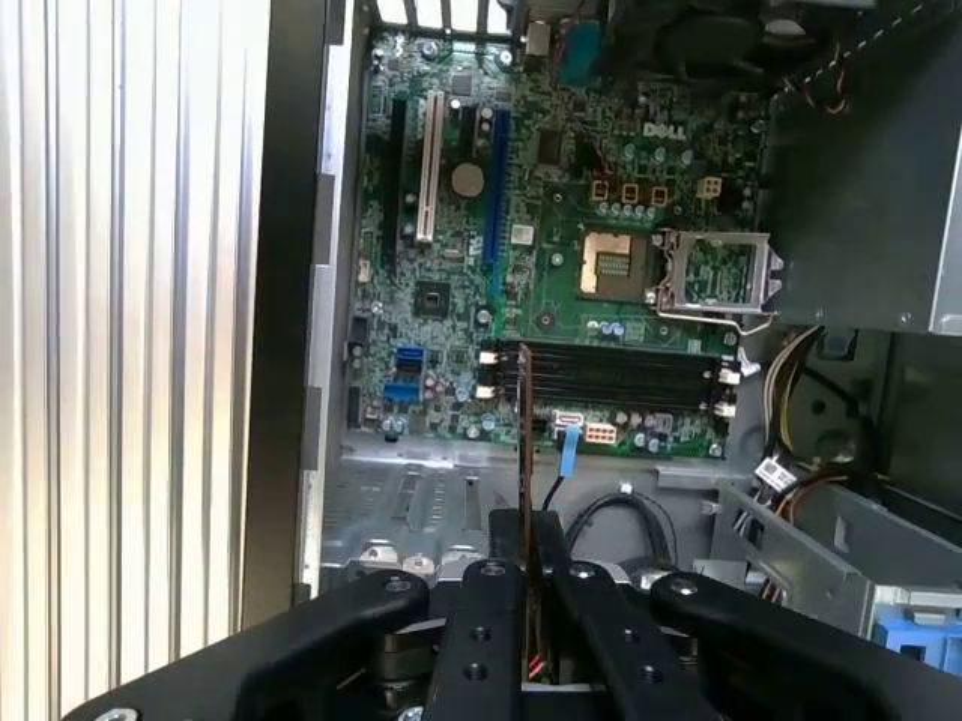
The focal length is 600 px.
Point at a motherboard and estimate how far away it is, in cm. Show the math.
Position in the image: (529, 194)
Endpoints: (360, 234), (756, 262)
Size in pixels = sqrt((756 - 360)**2 + (262 - 234)**2) = 397 px
True size ~ 24.3 cm
Distance = focal length * true size / size in pixels = 600 * 24.3 / 397 = 36.7 cm
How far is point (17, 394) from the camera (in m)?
0.390
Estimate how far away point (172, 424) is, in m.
0.385
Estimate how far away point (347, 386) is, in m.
0.372
